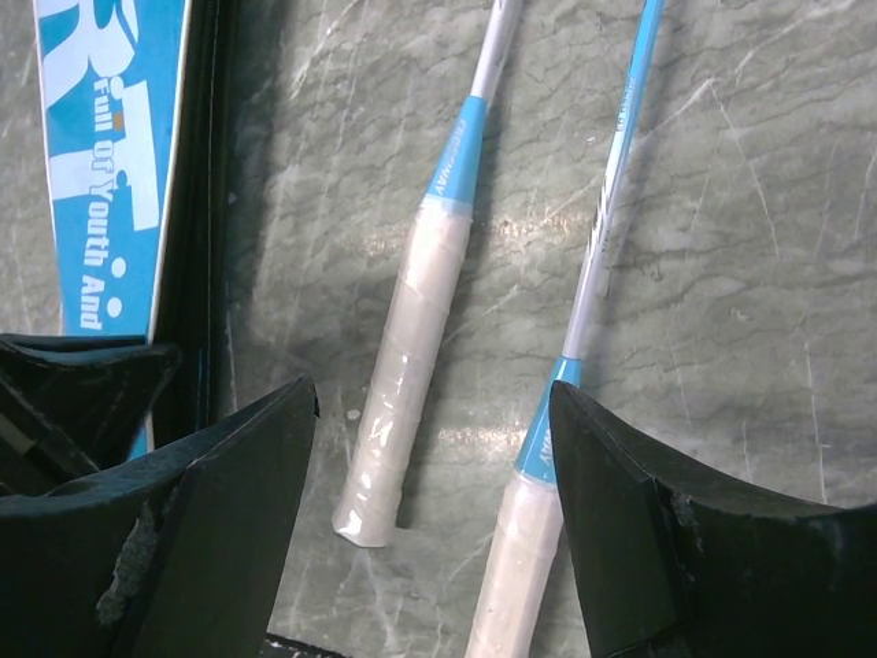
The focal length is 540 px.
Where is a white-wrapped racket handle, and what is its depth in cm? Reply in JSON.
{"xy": [530, 517], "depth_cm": 20.8}
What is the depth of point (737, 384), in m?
0.199
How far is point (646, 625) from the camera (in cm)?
7.5
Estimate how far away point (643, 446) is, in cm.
9.6
